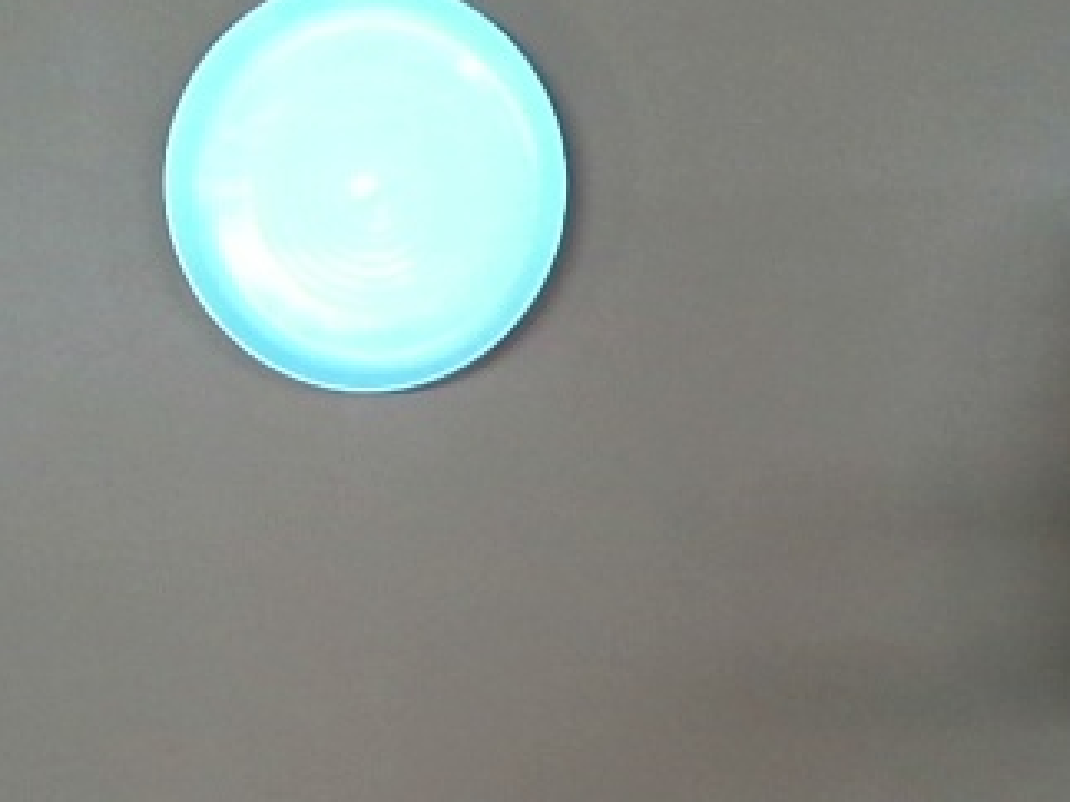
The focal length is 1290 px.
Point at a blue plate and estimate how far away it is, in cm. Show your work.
Pixel: (366, 160)
Opposite edges: (167, 183), (564, 183)
Size in the image = 564 − 167 = 397 px
Physical size ≈ 18.4 cm
Distance from the camera = focal length × physical size ÷ size in the image = 1290 × 18.4 ÷ 397 = 59.8 cm
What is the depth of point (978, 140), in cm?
59.0
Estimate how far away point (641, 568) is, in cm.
62.7
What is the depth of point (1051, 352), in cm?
60.4
